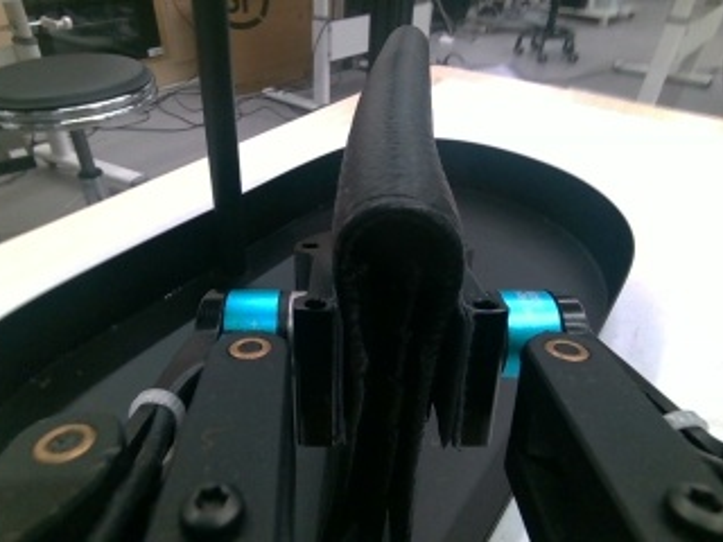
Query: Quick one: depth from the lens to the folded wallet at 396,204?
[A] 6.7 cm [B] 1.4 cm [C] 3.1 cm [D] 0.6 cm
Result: [A]
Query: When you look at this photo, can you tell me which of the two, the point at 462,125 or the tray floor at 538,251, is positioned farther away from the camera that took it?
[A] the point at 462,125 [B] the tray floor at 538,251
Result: [A]
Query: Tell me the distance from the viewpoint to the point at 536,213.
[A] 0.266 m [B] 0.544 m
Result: [A]
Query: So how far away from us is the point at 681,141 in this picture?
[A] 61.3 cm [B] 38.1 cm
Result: [B]
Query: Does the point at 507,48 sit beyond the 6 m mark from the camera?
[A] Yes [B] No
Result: [B]
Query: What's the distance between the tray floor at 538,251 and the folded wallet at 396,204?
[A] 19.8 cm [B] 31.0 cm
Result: [A]
